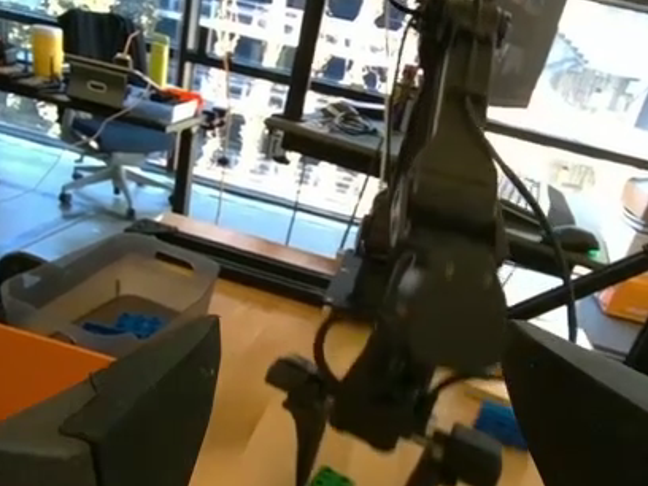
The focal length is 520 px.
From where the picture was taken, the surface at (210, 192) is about 348.8 cm away.
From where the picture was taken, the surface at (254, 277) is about 73.4 cm away.
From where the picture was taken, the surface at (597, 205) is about 338.1 cm away.
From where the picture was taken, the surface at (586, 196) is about 344.0 cm away.
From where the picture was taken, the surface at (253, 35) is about 334.7 cm away.
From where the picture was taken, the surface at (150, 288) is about 63.4 cm away.
